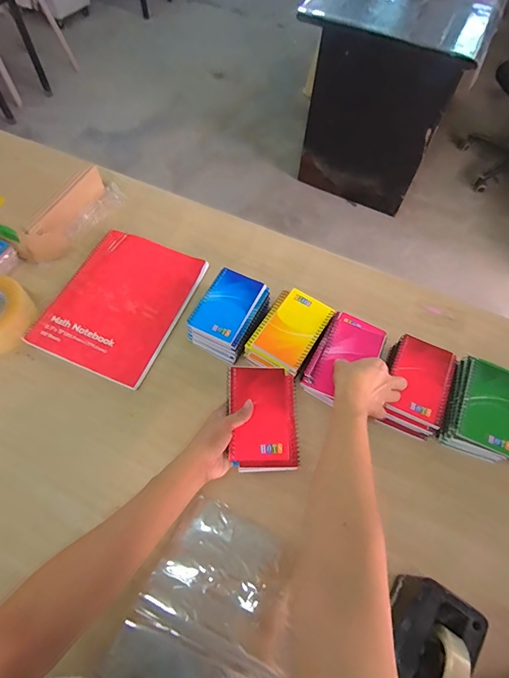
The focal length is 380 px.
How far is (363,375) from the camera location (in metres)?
0.50

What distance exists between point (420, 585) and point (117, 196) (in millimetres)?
875

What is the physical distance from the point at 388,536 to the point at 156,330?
0.48m

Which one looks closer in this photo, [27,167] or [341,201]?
[27,167]

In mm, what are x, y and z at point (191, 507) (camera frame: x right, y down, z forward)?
(-91, 245, 560)

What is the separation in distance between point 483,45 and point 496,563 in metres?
1.99

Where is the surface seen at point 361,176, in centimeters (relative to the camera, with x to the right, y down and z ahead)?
(59.4, -90.0, 213.1)

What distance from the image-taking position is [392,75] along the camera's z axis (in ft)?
5.58

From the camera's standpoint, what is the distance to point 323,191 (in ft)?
7.64

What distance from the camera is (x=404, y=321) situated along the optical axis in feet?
2.41

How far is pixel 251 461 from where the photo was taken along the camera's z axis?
0.52 metres

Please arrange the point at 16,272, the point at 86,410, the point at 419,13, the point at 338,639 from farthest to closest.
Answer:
1. the point at 419,13
2. the point at 16,272
3. the point at 86,410
4. the point at 338,639

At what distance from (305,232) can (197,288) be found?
192.2 cm

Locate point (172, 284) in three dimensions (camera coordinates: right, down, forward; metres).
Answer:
(-0.151, -0.100, 0.710)

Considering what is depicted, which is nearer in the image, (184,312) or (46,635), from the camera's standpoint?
(46,635)

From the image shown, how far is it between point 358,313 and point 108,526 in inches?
21.64

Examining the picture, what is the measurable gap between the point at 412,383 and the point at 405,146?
1.73 m

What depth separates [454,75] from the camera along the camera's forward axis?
1.60 m

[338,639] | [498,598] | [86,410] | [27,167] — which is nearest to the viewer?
[338,639]

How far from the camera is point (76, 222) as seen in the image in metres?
0.78

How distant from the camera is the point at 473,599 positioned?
515mm

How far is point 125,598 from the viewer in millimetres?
480

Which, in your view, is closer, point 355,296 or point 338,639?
point 338,639
